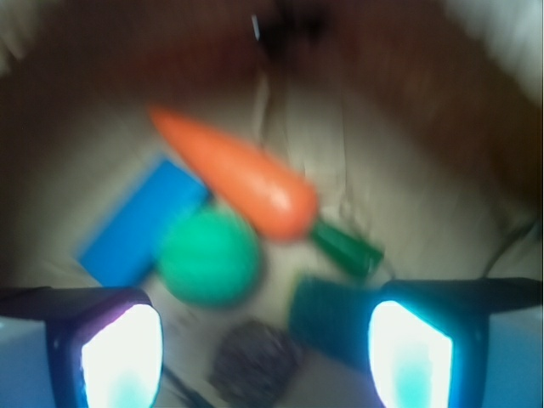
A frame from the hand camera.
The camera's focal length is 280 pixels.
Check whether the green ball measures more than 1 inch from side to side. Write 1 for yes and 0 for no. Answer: 1
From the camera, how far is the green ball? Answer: Depth: 4.2 inches.
